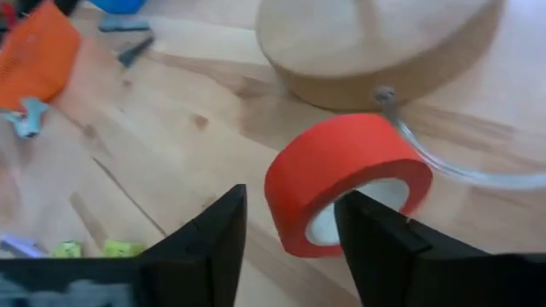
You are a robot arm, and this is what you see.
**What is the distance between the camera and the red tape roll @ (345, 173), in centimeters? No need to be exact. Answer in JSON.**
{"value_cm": 9}

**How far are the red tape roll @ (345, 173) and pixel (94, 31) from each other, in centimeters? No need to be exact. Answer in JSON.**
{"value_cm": 50}

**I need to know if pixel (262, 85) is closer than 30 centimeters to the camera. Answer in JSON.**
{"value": true}

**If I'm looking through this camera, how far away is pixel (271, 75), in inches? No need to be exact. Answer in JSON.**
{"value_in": 8}

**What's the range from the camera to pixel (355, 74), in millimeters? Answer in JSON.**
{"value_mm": 139}

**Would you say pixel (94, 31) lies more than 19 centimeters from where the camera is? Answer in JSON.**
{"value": true}

